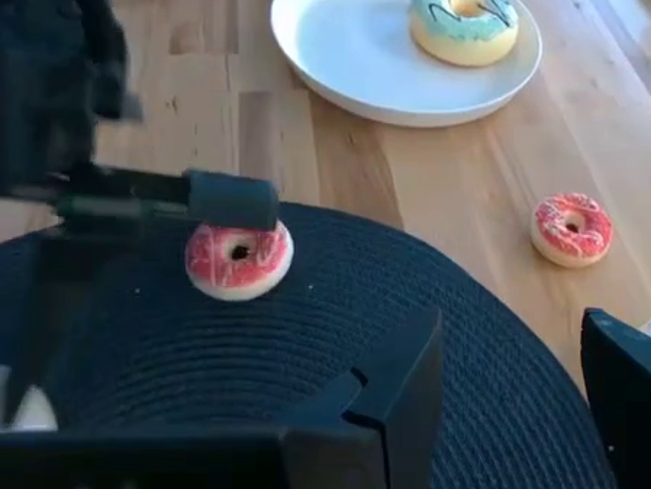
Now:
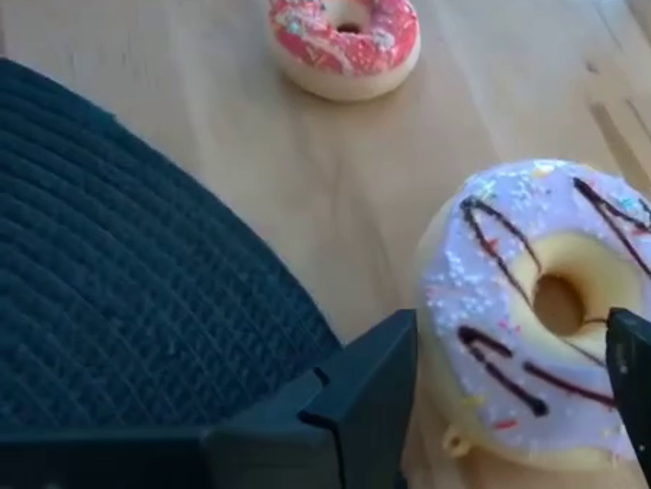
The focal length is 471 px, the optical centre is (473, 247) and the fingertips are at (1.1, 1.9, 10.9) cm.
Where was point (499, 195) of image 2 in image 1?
out of view
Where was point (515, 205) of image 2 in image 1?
out of view
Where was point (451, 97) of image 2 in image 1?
[623, 265]
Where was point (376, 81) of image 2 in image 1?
[591, 259]
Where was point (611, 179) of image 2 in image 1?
out of view
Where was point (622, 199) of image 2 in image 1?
out of view
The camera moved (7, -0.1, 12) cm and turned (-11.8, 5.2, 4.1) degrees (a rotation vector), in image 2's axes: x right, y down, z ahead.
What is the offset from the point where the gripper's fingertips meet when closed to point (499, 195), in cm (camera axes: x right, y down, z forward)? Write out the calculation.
In image 1: out of view, so can't triangulate
Estimated depth ≈ 12.1 cm
Right of the camera = (x - centre x) · depth / focal length = (499 - 473) · 12.1 / 471 = 0.7 cm
Down from the camera = (y - centre y) · depth / focal length = (195 - 247) · 12.1 / 471 = -1.3 cm
Offset = (right, down, depth) - fingertips = (0.7, -1.3, 12.1) - (1.1, 1.9, 10.9) = (-0.4, -3.2, 1.2) cm
Between the fingers? no
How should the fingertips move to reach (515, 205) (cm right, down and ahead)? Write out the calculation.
In image 1: out of view, so can't triangulate
Estimated depth ≈ 11.9 cm
Right of the camera = (x - centre x) · depth / focal length = (515 - 473) · 11.9 / 471 = 1.1 cm
Down from the camera = (y - centre y) · depth / focal length = (205 - 247) · 11.9 / 471 = -1.1 cm
Offset = (right, down, depth) - fingertips = (1.1, -1.1, 11.9) - (1.1, 1.9, 10.9) = (0.0, -3.0, 1.0) cm
Between the fingers? no
